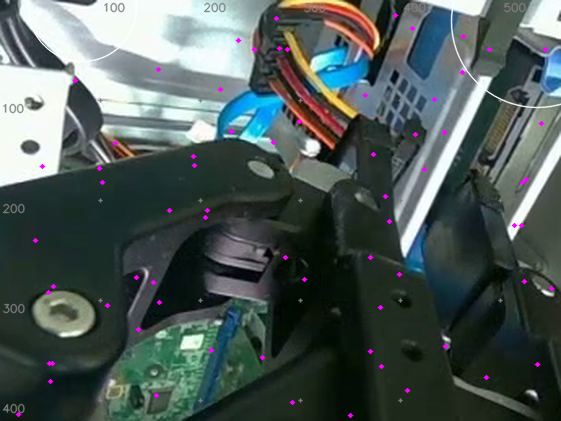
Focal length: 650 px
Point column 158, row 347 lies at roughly 0.405 metres from the camera.
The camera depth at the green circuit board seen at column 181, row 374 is 0.428 metres.
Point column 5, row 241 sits 0.077 metres from the camera.
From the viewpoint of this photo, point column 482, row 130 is 0.200 metres away.
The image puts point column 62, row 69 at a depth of 0.131 metres.
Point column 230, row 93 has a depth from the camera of 0.333 metres.
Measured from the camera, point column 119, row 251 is 0.082 metres away.
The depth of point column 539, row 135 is 0.203 metres.
